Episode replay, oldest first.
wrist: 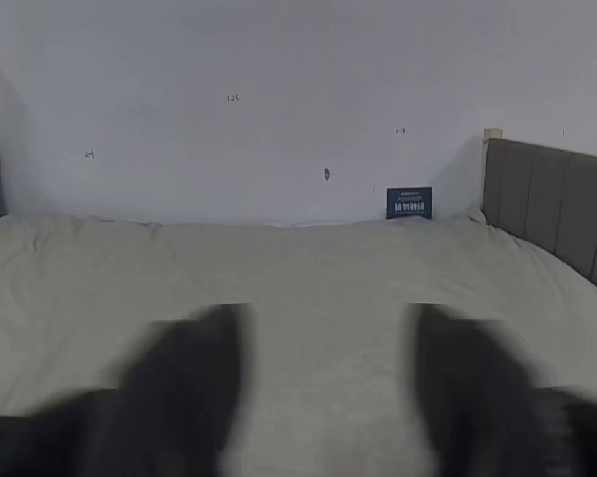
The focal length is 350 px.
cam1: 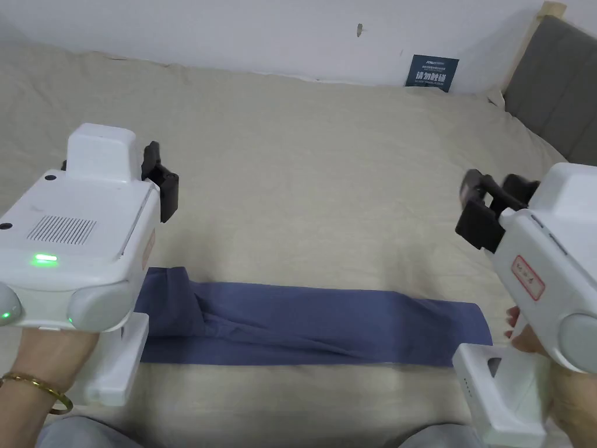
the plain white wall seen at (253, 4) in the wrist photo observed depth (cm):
105.3
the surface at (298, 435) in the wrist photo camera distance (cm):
42.8
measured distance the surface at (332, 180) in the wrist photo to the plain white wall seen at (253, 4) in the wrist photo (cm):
72.0
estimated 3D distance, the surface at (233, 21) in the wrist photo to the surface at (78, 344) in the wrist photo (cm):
112.3
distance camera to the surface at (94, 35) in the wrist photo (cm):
110.9
